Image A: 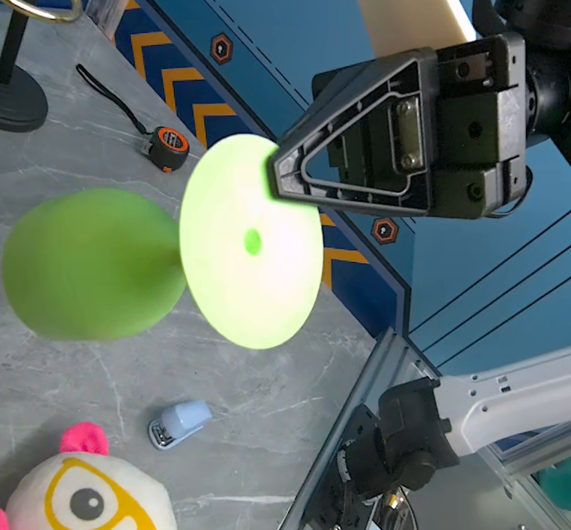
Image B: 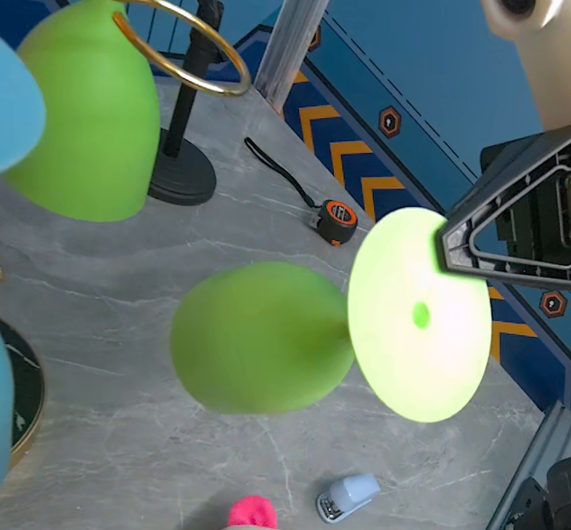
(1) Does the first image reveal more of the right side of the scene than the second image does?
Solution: yes
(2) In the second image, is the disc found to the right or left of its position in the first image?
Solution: right
